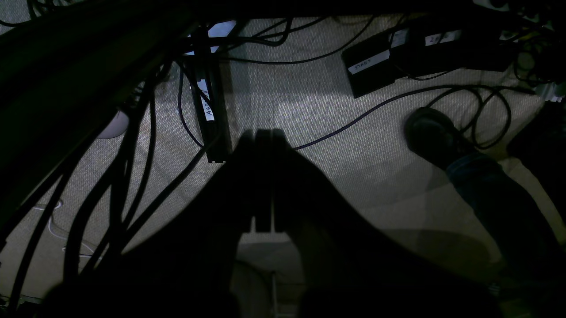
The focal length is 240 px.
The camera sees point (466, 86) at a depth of 17.4in.
